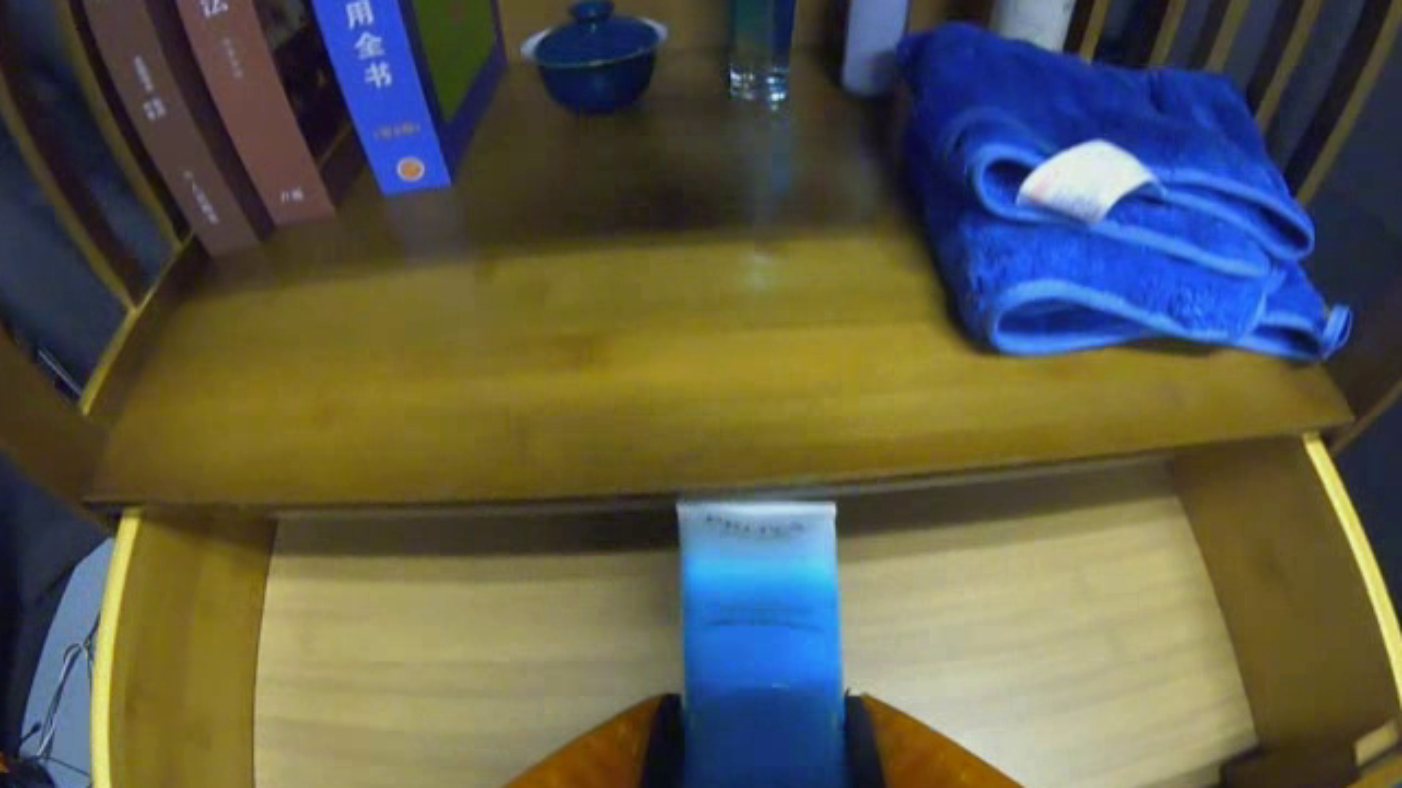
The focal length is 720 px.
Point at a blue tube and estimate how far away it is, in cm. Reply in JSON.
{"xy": [760, 592], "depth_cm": 15.9}
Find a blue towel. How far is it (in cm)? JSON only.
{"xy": [1011, 99], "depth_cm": 22.6}
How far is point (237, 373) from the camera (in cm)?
23.0
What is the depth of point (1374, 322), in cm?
21.1
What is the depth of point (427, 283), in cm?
26.3
